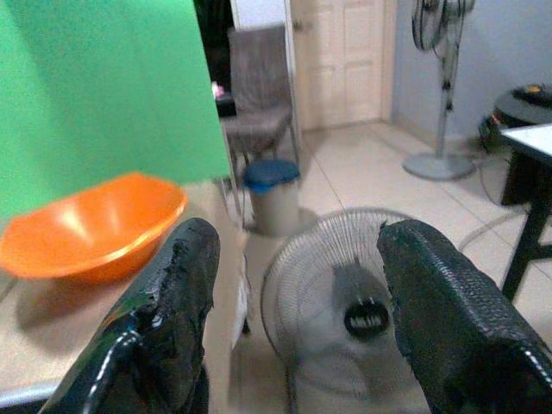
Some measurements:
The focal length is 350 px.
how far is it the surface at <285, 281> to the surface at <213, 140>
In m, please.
~0.380 m
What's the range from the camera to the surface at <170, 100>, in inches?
19.8 in or so.
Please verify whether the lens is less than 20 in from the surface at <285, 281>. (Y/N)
N
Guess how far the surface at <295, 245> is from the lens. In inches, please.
30.5 in, roughly.
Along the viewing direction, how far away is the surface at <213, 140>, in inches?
Roughly 21.1 in.
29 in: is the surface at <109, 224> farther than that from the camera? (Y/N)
N
